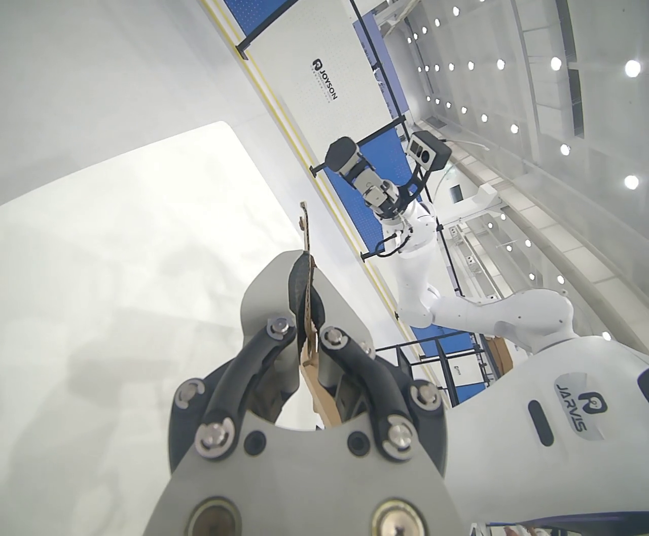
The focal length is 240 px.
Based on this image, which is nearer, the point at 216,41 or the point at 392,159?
the point at 216,41

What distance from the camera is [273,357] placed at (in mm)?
81

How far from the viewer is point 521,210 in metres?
4.545

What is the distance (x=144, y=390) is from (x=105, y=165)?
282mm

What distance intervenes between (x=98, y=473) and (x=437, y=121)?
795.4 centimetres

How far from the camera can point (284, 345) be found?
8.3 centimetres

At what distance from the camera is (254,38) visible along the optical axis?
236.0 cm

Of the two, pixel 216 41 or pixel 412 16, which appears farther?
pixel 412 16

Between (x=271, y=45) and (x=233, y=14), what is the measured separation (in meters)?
0.466

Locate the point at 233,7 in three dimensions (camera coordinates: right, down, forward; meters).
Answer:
(-0.753, -2.622, 2.203)

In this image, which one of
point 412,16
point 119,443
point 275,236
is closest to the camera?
point 119,443

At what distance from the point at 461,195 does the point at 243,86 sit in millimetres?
5415

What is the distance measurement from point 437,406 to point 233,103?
2.435m

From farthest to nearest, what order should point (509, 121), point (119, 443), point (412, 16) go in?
point (412, 16) > point (509, 121) > point (119, 443)

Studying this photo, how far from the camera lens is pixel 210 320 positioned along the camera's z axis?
0.367 metres

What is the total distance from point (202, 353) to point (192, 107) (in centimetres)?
171.3

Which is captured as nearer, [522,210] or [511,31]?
[511,31]

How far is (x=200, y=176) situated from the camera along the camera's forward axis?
44.6 cm

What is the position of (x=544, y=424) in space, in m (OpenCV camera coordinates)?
(0.360, 0.233, 0.339)

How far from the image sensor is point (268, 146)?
2.255 metres

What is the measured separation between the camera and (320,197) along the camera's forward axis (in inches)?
119.80

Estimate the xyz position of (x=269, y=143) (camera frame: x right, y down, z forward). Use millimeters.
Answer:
(-388, -1233, 2298)

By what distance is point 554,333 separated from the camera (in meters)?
0.458
